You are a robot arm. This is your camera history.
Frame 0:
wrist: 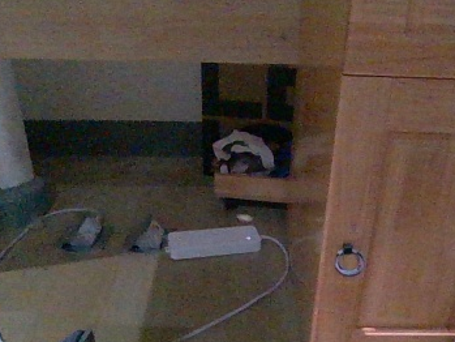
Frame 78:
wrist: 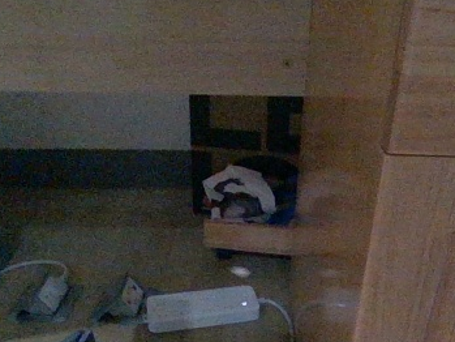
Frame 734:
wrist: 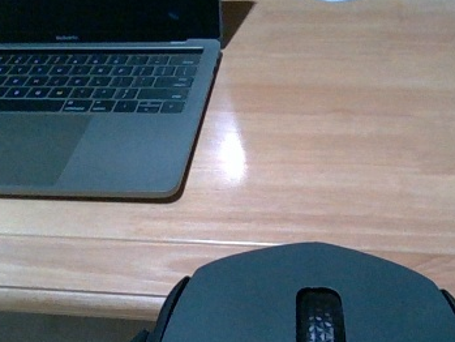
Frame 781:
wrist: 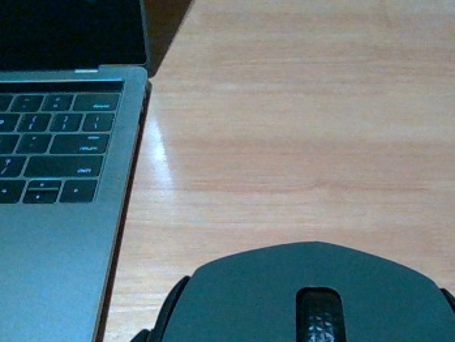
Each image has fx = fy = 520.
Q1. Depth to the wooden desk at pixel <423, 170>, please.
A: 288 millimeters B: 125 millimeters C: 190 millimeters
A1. A

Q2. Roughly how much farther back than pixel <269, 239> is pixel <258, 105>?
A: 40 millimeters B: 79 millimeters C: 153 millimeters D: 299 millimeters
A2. B

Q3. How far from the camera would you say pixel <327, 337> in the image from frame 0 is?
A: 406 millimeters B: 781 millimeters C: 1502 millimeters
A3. B

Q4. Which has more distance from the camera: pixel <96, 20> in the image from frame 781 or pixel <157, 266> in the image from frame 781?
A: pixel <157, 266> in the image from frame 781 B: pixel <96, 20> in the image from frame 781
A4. B

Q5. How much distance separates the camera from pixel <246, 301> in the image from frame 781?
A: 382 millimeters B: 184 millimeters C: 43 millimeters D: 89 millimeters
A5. D

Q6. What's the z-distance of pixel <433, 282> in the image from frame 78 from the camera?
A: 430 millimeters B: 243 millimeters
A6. A

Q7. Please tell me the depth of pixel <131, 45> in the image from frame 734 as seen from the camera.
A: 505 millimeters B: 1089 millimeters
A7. A

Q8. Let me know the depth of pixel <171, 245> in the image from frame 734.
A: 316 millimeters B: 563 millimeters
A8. A

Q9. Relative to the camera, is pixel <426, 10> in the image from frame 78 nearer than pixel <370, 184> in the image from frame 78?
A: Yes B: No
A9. A

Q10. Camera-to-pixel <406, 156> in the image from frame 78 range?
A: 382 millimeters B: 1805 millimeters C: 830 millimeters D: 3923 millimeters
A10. A

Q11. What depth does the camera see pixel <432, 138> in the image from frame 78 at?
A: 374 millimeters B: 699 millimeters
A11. A

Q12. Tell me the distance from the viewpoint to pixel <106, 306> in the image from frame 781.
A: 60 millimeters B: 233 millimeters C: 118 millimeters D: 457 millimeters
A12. B

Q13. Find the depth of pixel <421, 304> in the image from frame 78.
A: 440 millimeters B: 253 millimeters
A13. A

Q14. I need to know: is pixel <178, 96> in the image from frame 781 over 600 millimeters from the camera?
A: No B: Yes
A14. A

